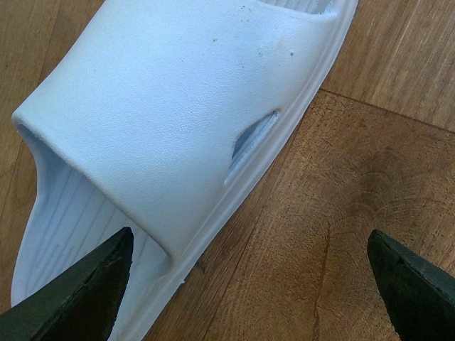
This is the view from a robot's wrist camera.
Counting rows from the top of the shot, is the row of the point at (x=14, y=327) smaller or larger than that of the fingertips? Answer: larger
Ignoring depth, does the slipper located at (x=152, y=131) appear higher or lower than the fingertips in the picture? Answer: higher
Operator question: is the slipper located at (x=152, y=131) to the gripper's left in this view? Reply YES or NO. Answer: YES
